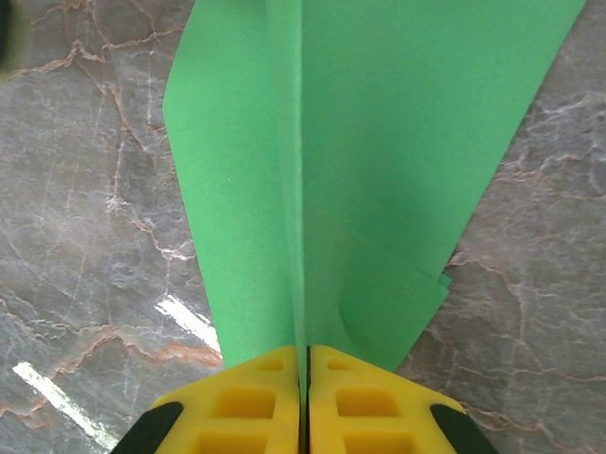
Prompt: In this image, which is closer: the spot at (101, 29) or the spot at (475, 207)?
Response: The spot at (475, 207).

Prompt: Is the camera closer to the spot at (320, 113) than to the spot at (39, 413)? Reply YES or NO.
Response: YES.

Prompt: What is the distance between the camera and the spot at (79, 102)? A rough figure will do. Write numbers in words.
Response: One hundred twenty-one millimetres.

